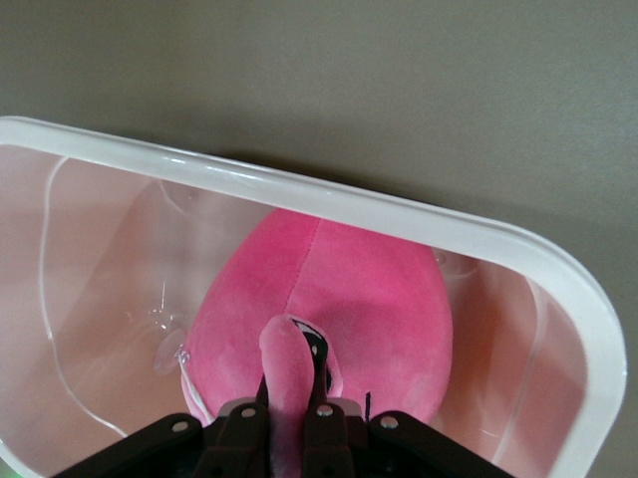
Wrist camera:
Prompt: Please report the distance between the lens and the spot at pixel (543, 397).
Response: 0.168 m

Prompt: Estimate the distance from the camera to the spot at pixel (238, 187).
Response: 0.154 m

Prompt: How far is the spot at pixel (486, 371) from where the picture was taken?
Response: 0.282 m

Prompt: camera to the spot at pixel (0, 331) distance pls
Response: 0.244 m

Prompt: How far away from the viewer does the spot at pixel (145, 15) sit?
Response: 0.296 m

